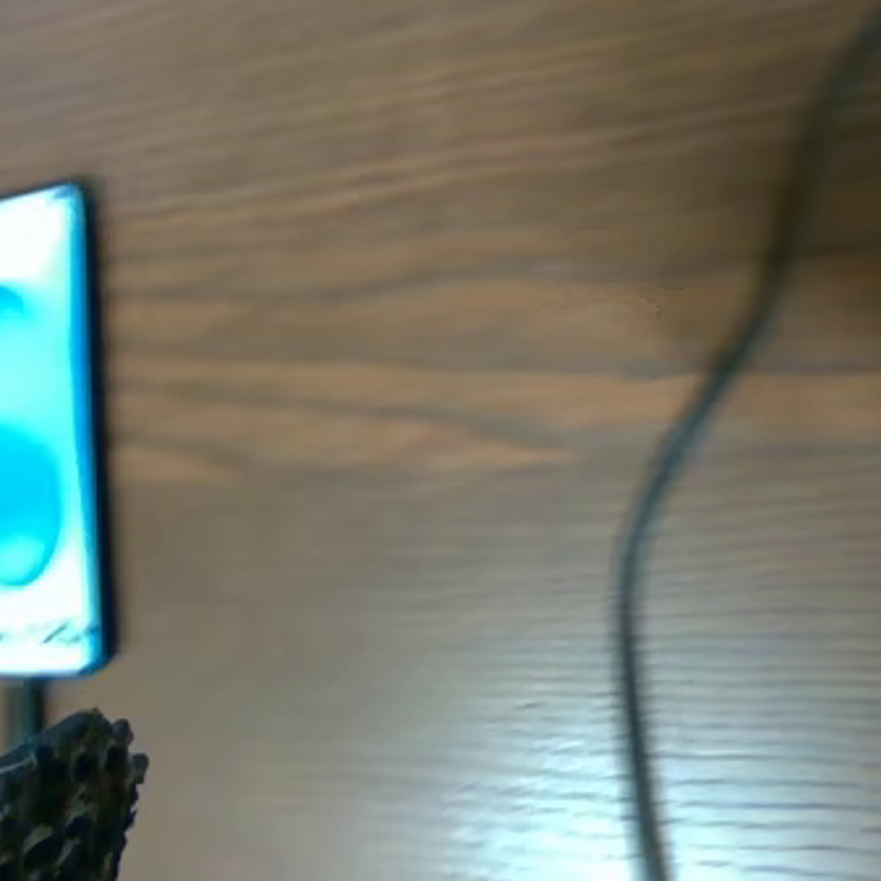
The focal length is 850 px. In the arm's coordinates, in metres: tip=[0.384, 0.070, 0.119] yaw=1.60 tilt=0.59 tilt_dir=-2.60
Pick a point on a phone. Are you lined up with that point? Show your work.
Phone: pixel (6, 249)
Where the gripper would land: (675, 629)
Offset right in the image ≈ -0.214 m
Offset up in the image ≈ 0.114 m
Image right, in the arm's axes = (cos(yaw), sin(yaw)) = (cos(1.60), sin(1.60)) = (-0.029, 1.000)
Image up, in the arm's axes = (-sin(yaw), cos(yaw)) = (-1.000, -0.029)
Move = offset right × image right + offset up × image up = -0.214 × (-0.029, 1.000) + 0.114 × (-1.000, -0.029) = (-0.108, -0.217) m
New position = tip + move = (0.384, 0.070) + (-0.108, -0.217) = (0.276, -0.147) m
Distance to move = √((-0.108)² + (-0.217)²) = 0.242 m
Lined up (within 0.02 m)? 0.242 ≥ 0.02, so no
